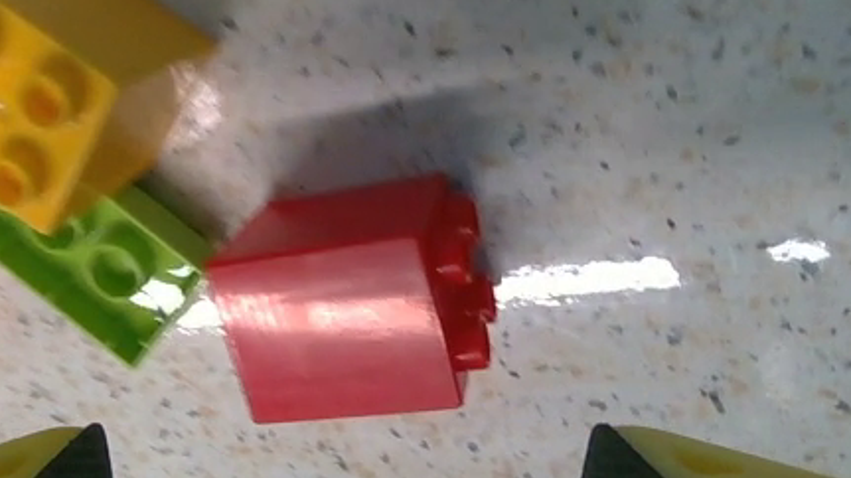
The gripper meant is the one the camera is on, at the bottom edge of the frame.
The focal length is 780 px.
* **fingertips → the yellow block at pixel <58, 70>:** 0.07 m
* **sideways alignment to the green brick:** left by 0.05 m
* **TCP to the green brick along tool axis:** 0.07 m
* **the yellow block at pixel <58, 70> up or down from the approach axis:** up
